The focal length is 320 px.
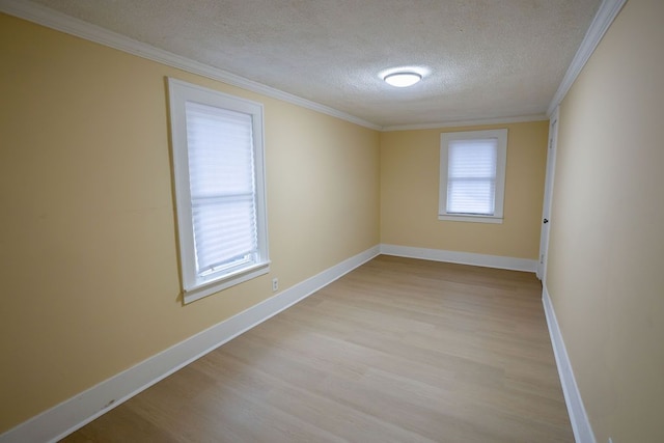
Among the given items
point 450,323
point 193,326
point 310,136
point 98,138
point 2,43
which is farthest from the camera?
point 310,136

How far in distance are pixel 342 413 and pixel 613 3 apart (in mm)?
2655

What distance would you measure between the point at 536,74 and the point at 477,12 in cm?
142

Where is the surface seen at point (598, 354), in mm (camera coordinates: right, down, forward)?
(1351, 674, 1620)

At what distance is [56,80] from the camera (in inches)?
69.3

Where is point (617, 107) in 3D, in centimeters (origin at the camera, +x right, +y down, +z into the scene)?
(142, -57, 159)

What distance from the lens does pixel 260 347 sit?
2793mm

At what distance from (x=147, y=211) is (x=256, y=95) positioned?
150 cm

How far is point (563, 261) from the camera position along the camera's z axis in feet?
8.76

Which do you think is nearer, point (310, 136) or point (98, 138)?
point (98, 138)

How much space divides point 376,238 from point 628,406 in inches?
184

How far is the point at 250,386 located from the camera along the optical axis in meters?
2.27

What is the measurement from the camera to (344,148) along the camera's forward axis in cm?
459

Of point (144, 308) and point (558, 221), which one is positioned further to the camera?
point (558, 221)

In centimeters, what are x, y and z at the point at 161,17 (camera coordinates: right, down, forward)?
(-94, -112, 175)

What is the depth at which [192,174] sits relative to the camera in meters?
2.53

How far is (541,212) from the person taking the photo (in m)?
4.66

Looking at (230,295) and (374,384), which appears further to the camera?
(230,295)

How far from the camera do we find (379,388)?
7.35 feet

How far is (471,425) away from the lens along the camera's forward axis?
6.23 ft

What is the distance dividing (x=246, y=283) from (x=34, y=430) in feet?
5.41

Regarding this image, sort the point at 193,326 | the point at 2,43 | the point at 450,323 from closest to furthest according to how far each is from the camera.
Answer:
1. the point at 2,43
2. the point at 193,326
3. the point at 450,323

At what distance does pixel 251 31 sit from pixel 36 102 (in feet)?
4.00
